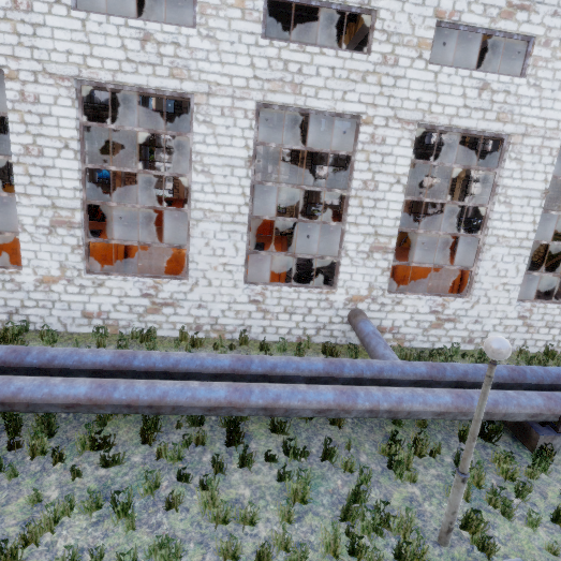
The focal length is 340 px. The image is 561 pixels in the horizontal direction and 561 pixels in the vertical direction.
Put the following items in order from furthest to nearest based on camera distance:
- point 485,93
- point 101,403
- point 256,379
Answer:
point 485,93
point 256,379
point 101,403

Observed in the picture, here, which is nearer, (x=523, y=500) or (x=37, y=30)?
(x=523, y=500)

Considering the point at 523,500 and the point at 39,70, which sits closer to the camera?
the point at 523,500

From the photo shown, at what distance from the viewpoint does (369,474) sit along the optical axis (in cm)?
635

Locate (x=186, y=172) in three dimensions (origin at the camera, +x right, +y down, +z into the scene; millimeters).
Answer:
(-7192, -8346, 25965)

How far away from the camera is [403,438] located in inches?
296

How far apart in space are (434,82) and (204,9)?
247 inches

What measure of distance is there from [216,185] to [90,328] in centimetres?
570

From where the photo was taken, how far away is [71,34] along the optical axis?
26.3 feet

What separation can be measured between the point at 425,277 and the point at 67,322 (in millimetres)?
12724

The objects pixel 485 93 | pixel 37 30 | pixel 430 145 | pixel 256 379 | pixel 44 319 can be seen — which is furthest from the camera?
pixel 430 145

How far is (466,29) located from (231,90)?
21.3 feet

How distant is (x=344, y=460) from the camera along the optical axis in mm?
6835

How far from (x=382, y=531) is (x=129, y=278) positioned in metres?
8.46

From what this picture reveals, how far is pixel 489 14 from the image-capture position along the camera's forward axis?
843cm

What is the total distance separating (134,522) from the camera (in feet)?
17.3

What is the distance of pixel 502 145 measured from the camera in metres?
9.72

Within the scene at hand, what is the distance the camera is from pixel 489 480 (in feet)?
21.9

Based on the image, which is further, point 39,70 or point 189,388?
point 39,70

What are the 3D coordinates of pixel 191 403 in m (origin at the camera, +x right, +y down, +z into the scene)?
(-1.58, 2.18, 6.34)

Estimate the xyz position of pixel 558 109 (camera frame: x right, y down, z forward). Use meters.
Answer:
(8.01, -4.93, 9.33)

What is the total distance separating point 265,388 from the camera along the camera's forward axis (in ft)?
21.7

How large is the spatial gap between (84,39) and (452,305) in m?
12.7
